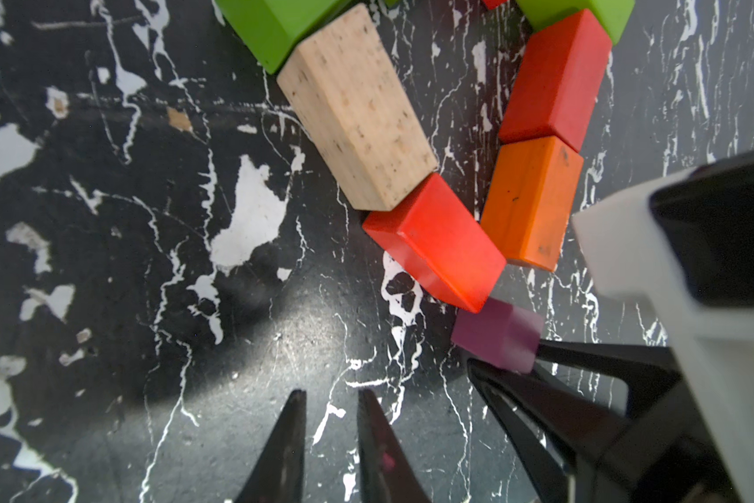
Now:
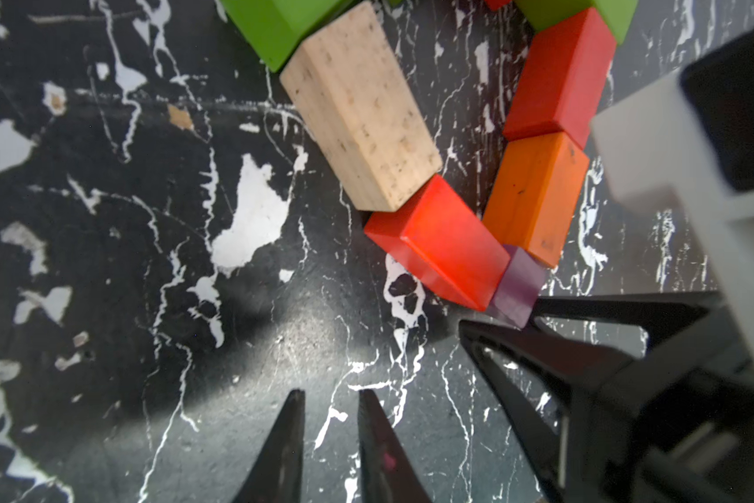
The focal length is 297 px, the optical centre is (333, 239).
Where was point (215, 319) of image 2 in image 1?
[214, 316]
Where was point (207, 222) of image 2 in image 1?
[206, 221]
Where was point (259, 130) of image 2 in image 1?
[256, 131]
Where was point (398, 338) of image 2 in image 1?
[395, 335]
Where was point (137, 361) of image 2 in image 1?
[138, 357]
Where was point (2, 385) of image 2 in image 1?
[9, 380]
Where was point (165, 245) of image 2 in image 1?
[165, 244]
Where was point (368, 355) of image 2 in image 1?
[366, 352]
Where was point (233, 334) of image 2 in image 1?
[231, 331]
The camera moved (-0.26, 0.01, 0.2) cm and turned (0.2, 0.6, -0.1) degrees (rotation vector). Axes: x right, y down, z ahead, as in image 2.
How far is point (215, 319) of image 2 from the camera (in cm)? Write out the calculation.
In image 1: (214, 316)
Lens distortion: small
Without the rotation = (214, 316) rotated by (-0.2, -0.6, 0.1) degrees = (210, 317)
Disparity in x = 210 − 215 = -5 px, too small to triangulate
Depth ≈ 11.2 cm
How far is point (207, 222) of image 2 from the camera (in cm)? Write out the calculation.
In image 1: (206, 221)
Lens distortion: small
Without the rotation = (206, 221) rotated by (-0.2, -0.6, 0.1) degrees = (202, 222)
Disparity in x = 202 − 207 = -5 px, too small to triangulate
Depth ≈ 10.8 cm
